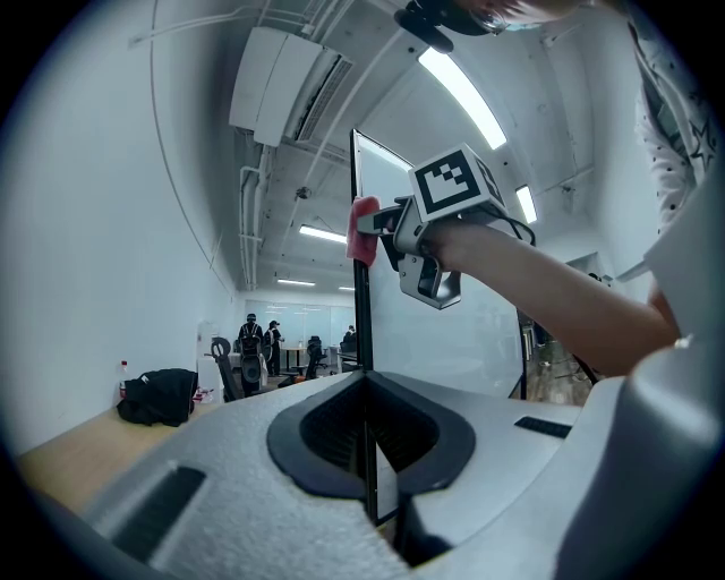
Depth-wise, how much farther is pixel column 340, row 303 than pixel column 222, row 215?
Pixel column 340, row 303 sits 2.15 meters further back.
Of pixel column 334, row 143 and pixel column 321, row 189, which lies nearer to the camera?
Pretty sure it's pixel column 334, row 143.
does the camera sit more than 2.5 meters from pixel column 254, row 282
Answer yes or no.
yes
Could you check if pixel column 213, row 284 is closer to the camera than 1 meter? Answer yes or no.
no
Tell me how far it is between pixel column 511, row 192 and pixel column 222, row 215.
That's roughly 4.95 meters.
What's the camera depth reading for pixel column 511, row 192?
Estimated at 2.32 meters.
How far from pixel column 213, row 284 is pixel column 340, row 303?
2.75 meters
